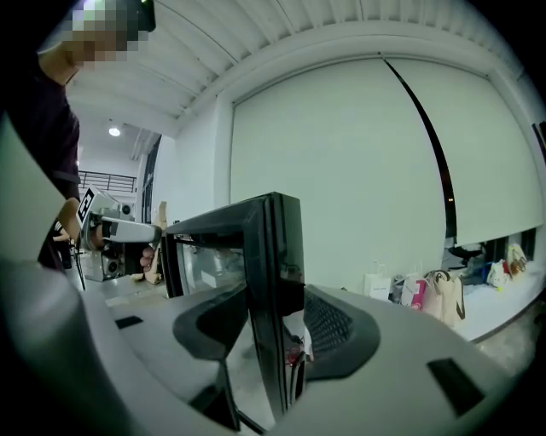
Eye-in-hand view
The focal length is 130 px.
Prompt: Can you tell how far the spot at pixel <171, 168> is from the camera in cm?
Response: 150 centimetres

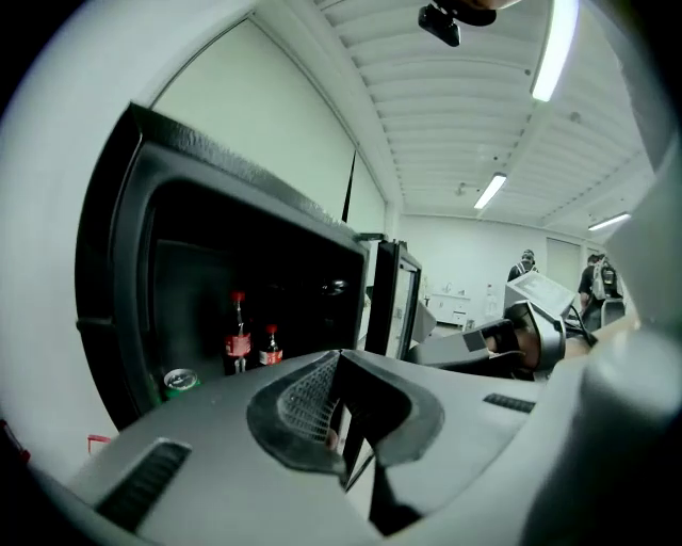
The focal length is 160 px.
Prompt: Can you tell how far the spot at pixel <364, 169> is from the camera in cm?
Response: 206 centimetres

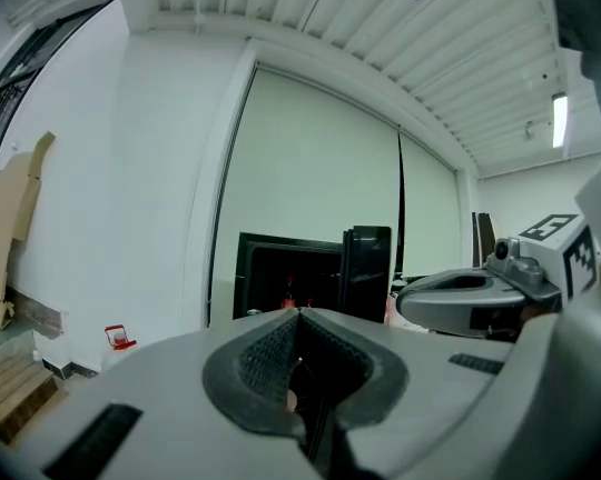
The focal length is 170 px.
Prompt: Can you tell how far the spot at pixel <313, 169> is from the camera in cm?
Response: 120 centimetres

